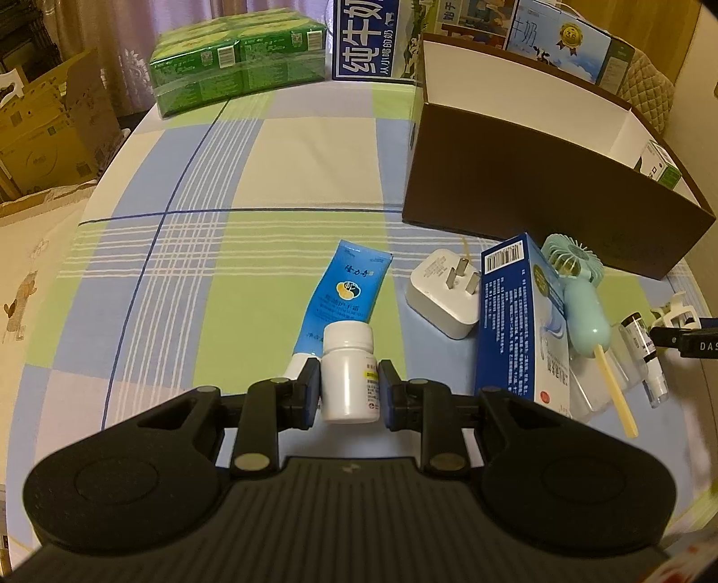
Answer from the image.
1. Camera-to-spot at (x=161, y=203) range? Reply in plain English.
30.3 cm.
2. Distance between the spot at (x=125, y=411) and the spot at (x=574, y=225) please
Reply in plain English.
~39.8 cm
3. Give me the range from the camera to the spot at (x=125, y=411). Reply in plain English.
Maybe 18.8 cm.
